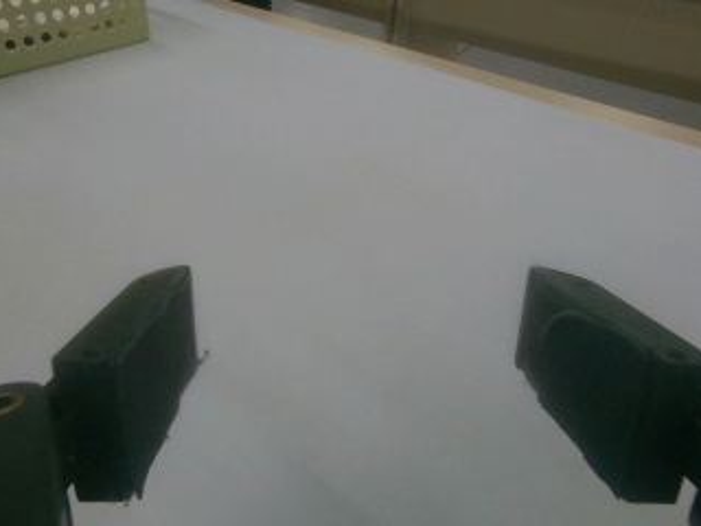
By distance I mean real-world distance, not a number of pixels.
What's the length of the vector from point [680, 218] to point [614, 38]? No need to be exact. Reply in plain English.
=> Point [680, 218] and point [614, 38] are 1425 millimetres apart.
What's the length of the vector from point [255, 79] to point [106, 97]? No need to be exact. Reply in plain English.
=> Point [255, 79] and point [106, 97] are 120 millimetres apart.
What's the length of the vector from point [614, 384] to point [340, 224]? No need to be exact. Reply in plain English.
=> Point [614, 384] and point [340, 224] are 190 millimetres apart.
Could you estimate how far point [614, 38] is from the camera? No need to be exact. Reply in plain English.
=> Judging by eye, point [614, 38] is 1434 millimetres from the camera.
Quick sanity check: point [382, 193] more than 680 millimetres out from the camera? (yes/no)
=> No
what depth is point [614, 384] at
No need to be exact. Reply in plain English.
=> The range from the camera to point [614, 384] is 75 millimetres.
